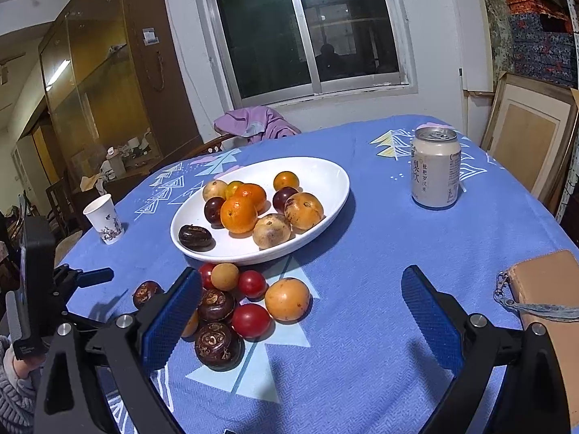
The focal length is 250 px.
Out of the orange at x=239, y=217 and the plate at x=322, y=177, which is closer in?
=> The orange.
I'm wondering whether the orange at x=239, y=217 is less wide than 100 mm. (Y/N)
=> Y.
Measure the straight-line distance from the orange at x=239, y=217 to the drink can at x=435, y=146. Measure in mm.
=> It's about 241 mm.
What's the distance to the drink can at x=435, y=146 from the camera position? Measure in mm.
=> Somewhere near 246 mm.
